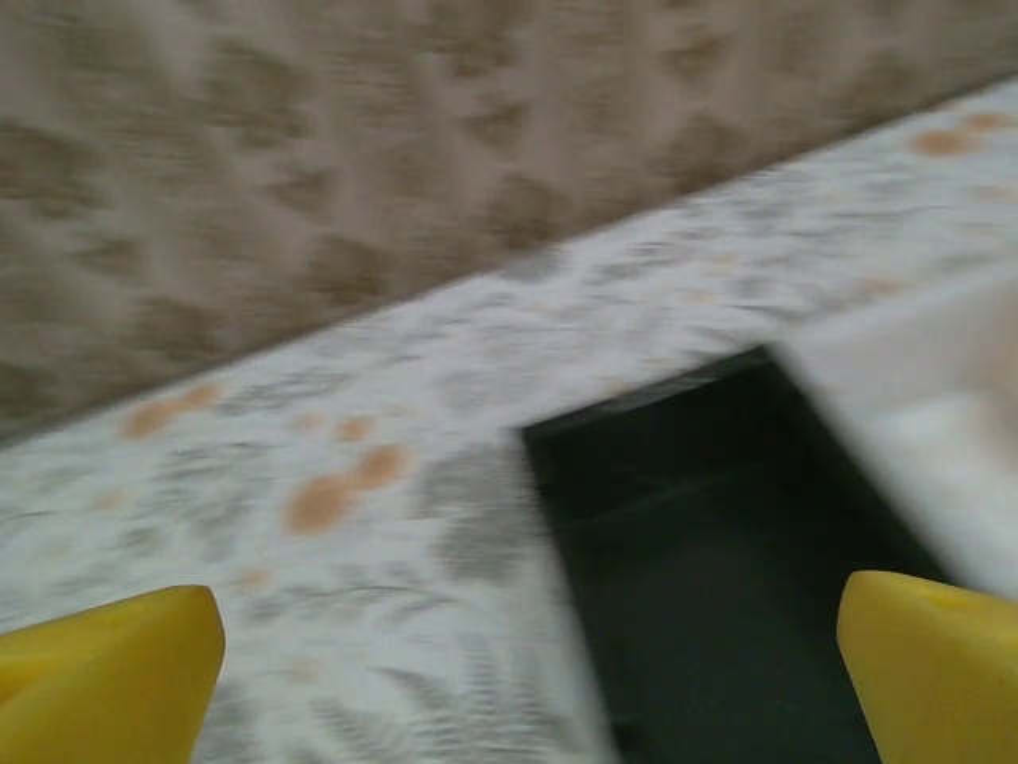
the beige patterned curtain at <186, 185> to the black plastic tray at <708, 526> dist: 382 millimeters
